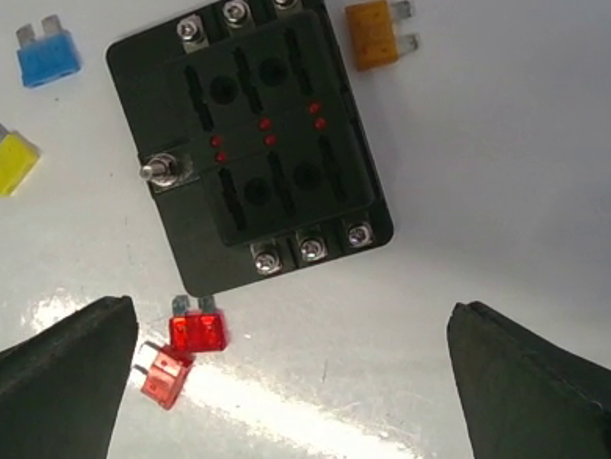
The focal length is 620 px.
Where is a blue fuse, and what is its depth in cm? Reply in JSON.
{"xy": [46, 58], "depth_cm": 19.8}
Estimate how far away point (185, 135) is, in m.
0.192
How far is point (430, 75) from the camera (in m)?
0.181
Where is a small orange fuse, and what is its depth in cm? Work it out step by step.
Pixel: (373, 19)
Edge pixels: (377, 1), (389, 63)
Size in pixels = √((389 - 377)² + (63 - 1)²) = 63 px
Actual size ≈ 1.8 cm
Depth = focal length × actual size / size in pixels = 620 × 1.8 / 63 = 17.7 cm
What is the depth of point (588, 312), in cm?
18.6
